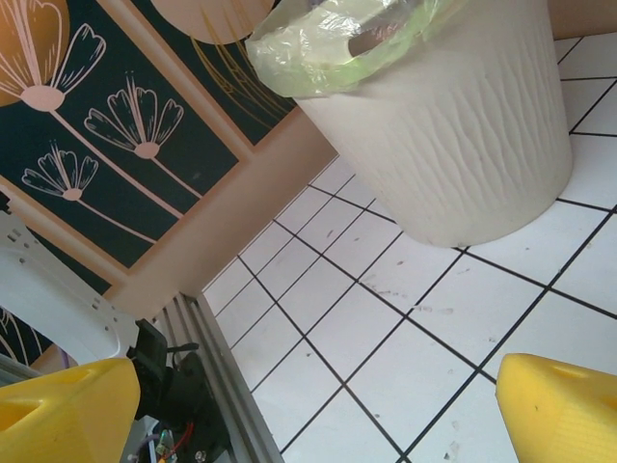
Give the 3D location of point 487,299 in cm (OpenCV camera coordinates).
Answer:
(17.8, 6.4, 37.7)

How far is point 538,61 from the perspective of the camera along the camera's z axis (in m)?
0.31

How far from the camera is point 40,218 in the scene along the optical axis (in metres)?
0.65

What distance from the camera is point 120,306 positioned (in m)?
0.76

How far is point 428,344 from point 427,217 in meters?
0.14

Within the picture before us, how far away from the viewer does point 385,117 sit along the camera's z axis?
0.32 meters

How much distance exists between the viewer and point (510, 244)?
40.2 cm

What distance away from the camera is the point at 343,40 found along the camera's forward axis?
0.27m

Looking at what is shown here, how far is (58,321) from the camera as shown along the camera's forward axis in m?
0.39

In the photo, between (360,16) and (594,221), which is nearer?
(360,16)

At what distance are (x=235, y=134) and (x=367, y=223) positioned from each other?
351mm

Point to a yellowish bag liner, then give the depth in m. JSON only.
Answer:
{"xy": [337, 43], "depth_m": 0.275}

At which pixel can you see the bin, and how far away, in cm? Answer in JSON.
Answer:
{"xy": [472, 135], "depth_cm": 32.9}

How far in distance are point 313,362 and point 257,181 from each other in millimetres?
453

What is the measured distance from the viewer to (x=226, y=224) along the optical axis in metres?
0.80

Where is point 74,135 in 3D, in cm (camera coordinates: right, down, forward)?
(-39.5, -16.9, 63.9)

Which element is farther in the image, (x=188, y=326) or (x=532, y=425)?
(x=188, y=326)

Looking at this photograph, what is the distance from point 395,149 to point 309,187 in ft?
1.39
